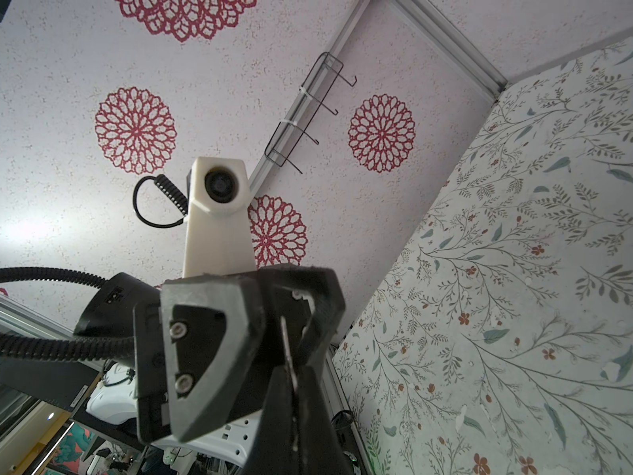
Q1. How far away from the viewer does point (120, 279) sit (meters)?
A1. 0.200m.

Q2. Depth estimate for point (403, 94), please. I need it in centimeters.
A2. 65.2cm.

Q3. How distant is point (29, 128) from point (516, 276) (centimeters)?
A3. 90.3cm.

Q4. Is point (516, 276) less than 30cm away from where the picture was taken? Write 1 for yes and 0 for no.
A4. 0

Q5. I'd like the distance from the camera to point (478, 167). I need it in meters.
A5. 0.554m.

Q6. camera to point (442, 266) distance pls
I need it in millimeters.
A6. 499mm.

